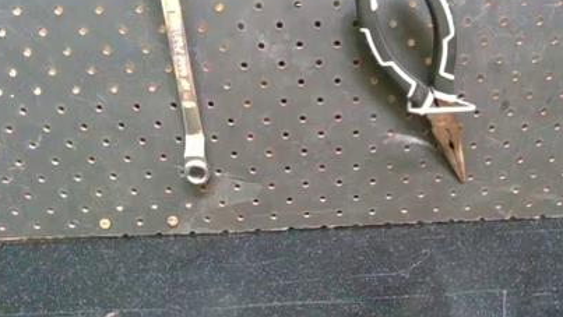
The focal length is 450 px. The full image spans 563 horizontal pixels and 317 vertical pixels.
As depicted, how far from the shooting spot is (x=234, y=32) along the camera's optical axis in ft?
1.019

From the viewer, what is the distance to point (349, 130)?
0.331m

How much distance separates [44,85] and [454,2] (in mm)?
285

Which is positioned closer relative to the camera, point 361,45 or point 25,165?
point 361,45

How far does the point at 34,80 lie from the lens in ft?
1.071

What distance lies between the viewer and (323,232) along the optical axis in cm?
35.5

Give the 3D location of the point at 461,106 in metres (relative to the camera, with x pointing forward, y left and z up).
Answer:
(0.298, -0.123, 0.035)

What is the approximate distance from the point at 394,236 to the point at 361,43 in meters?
0.147

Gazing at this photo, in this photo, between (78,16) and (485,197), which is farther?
(485,197)

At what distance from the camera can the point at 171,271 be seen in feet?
1.079

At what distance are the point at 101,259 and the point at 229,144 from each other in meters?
0.126

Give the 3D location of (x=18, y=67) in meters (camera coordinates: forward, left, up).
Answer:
(0.324, 0.174, 0.060)

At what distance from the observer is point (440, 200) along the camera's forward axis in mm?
348

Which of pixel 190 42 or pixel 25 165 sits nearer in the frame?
pixel 190 42

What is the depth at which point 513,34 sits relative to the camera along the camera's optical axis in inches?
11.87

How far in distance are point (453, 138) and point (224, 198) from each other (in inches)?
7.05

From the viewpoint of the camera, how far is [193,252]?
34.6cm

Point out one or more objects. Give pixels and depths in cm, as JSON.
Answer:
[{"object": "counter", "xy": [342, 286], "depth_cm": 30.3}, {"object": "wrench", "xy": [179, 56], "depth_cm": 31.0}]
